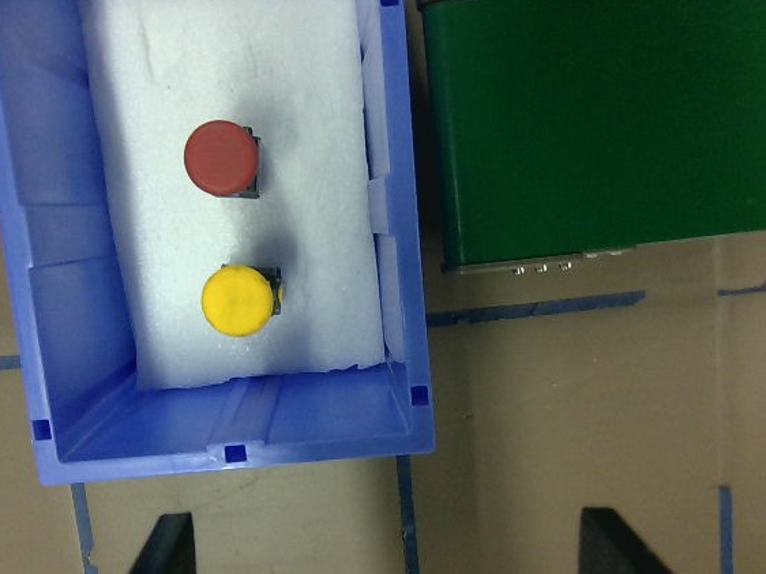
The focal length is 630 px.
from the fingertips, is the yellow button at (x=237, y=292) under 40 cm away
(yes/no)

Yes.

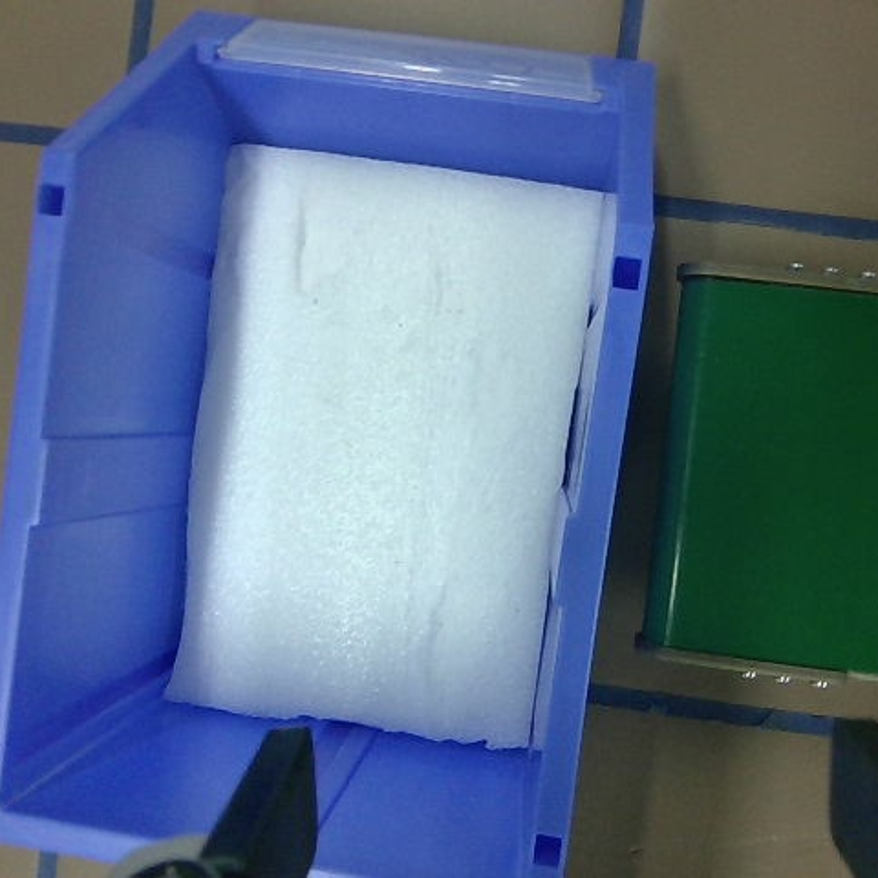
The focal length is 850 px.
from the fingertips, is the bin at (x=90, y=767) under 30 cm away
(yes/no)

Yes.

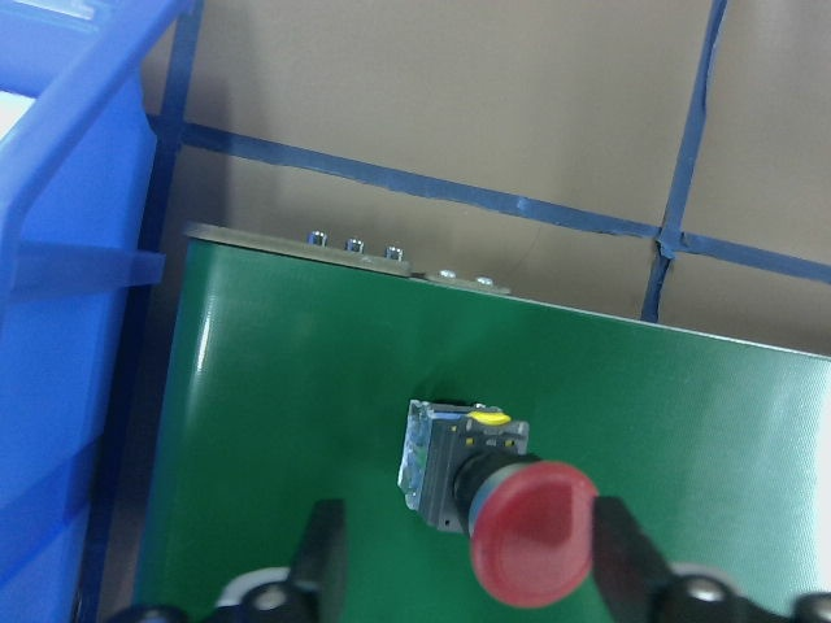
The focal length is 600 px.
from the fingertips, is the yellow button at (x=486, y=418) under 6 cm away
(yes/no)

Yes.

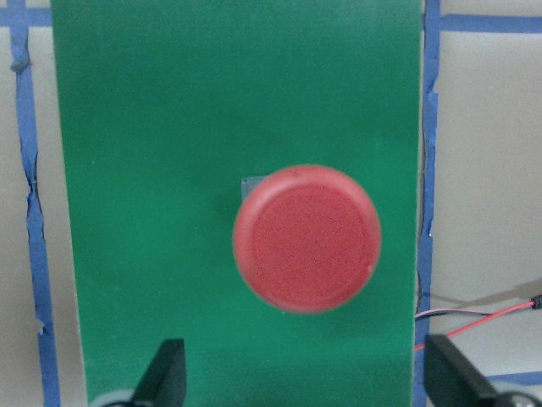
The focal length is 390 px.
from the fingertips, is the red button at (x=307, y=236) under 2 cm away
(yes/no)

No.

